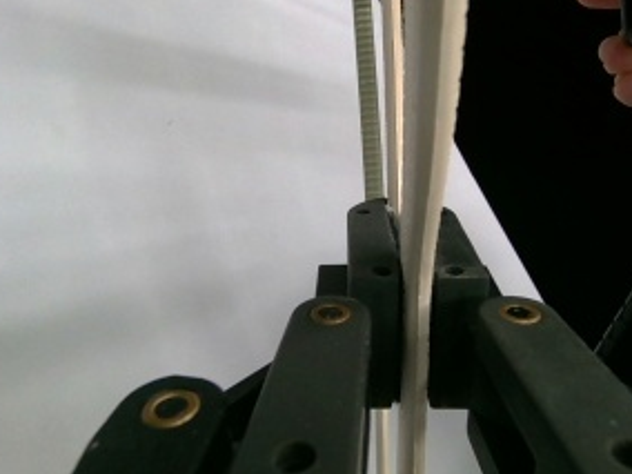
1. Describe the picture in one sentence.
A black gripper holds thin, pale strips between its jaws over a white surface, with a dark area to the right.
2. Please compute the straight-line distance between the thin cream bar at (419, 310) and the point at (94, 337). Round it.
0.11 m
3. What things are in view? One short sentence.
A black gripper, thin pale strips, a greenish ribbed strip, a white surface and part of a hand.
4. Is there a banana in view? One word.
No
